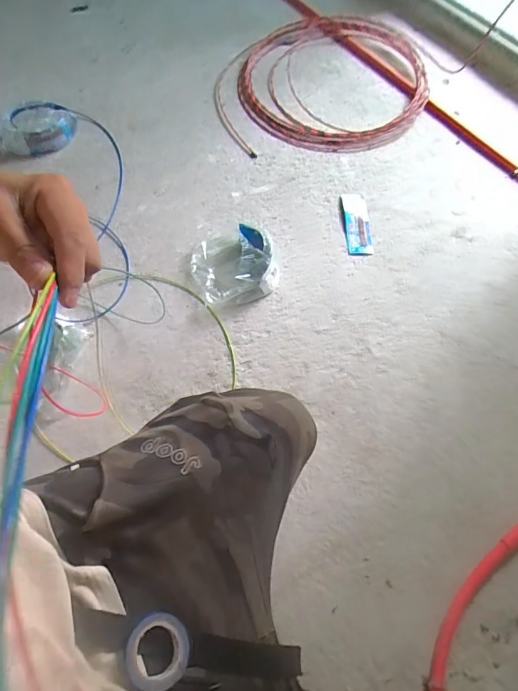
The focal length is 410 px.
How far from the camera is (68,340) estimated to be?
0.858m

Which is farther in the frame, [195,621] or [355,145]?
[355,145]

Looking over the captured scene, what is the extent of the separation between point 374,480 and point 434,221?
2.228ft

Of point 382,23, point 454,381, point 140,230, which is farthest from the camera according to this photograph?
point 382,23

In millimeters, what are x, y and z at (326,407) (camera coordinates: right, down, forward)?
(138, 126, 846)

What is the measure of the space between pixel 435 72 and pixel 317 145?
51.4cm

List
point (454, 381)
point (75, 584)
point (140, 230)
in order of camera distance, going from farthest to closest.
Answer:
point (140, 230) → point (454, 381) → point (75, 584)

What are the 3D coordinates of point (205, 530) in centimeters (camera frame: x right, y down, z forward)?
(-6.3, 21.6, 48.5)

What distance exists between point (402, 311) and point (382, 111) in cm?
67.2

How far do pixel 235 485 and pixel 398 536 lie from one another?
0.407m

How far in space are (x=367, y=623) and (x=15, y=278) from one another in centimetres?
100.8

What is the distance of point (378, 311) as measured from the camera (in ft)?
3.072

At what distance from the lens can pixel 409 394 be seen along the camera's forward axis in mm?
864

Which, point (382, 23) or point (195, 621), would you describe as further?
point (382, 23)

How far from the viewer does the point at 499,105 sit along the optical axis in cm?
125.8

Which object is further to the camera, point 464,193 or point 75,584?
point 464,193

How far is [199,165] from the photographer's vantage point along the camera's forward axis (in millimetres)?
1113

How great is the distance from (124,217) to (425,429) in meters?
0.867

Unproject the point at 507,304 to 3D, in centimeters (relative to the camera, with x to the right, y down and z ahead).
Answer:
(57.0, -9.4, 95.1)

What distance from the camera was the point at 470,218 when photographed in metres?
1.060

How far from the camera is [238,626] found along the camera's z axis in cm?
47.9

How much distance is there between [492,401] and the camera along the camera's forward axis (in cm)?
86.9

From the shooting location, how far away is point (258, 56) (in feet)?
4.170
